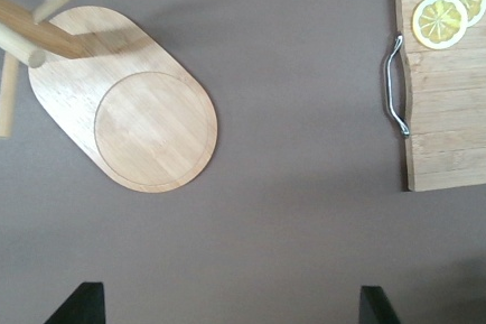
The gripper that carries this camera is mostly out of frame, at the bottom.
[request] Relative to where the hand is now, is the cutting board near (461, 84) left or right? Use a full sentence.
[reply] To center on the cutting board near (461, 84), the arm must translate right.
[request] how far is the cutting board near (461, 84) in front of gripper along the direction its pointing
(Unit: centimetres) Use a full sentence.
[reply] The forward offset of the cutting board near (461, 84) from the gripper's fingertips along the gripper's axis is 32.6 cm.
